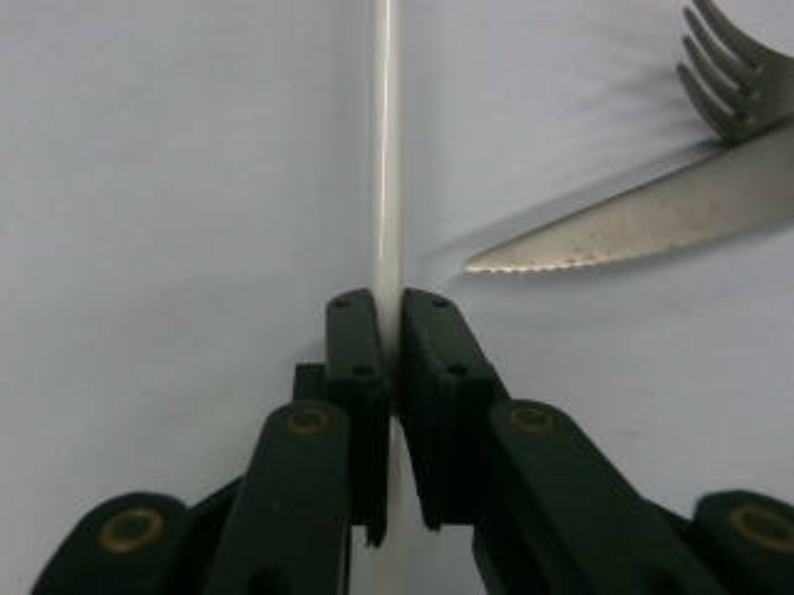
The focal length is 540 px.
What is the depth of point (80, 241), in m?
0.118
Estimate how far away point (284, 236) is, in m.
0.120
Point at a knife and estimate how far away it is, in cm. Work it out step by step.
Position in the image: (782, 177)
Edge pixels: (664, 176), (690, 243)
Size in pixels = sqrt((690 - 664)^2 + (243 - 176)^2) = 72 px
Real size ≈ 1.6 cm
Depth = focal length * real size / size in pixels = 540 * 1.6 / 72 = 12.0 cm
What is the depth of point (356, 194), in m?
0.121
